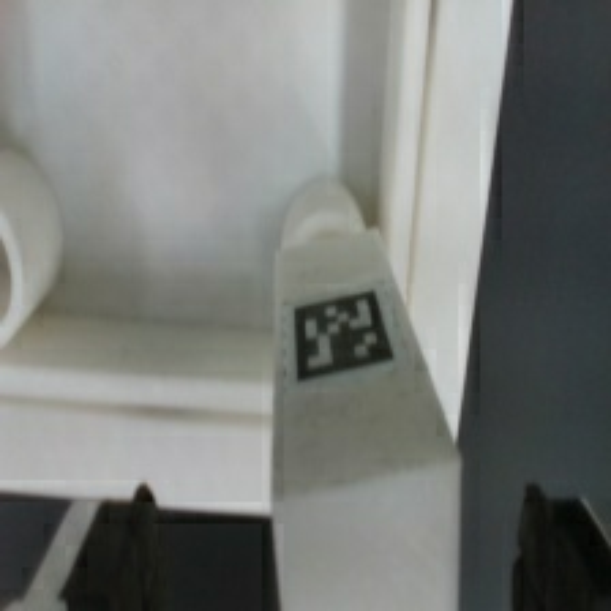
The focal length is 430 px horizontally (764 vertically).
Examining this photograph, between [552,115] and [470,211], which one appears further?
[552,115]

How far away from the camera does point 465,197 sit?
13.4 centimetres

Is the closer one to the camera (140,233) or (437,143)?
(437,143)

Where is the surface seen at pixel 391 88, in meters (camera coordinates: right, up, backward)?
(0.027, 0.040, -0.143)

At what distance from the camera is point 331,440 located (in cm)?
7.8

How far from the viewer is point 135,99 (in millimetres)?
153

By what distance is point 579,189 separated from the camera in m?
0.16

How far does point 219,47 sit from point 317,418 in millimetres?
98

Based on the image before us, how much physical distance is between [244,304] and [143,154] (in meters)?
0.05

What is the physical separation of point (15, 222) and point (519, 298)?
18.4 cm

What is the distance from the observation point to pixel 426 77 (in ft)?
0.42

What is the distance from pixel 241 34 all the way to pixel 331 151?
3.9 centimetres

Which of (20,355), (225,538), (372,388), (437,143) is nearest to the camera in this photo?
(372,388)

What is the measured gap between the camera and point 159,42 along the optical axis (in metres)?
0.15

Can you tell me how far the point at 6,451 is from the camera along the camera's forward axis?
15.4 centimetres

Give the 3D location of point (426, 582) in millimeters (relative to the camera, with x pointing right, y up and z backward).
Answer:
(20, -27, -75)

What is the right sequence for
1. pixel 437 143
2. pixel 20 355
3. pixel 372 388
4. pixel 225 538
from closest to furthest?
1. pixel 372 388
2. pixel 437 143
3. pixel 20 355
4. pixel 225 538

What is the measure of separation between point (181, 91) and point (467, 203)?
0.10m

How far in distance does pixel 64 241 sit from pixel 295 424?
125mm

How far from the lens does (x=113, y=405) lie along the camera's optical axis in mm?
151

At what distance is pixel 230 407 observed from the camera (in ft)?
0.50

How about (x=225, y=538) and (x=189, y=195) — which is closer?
(x=189, y=195)

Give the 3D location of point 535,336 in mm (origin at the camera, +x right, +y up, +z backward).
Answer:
(93, -8, -177)
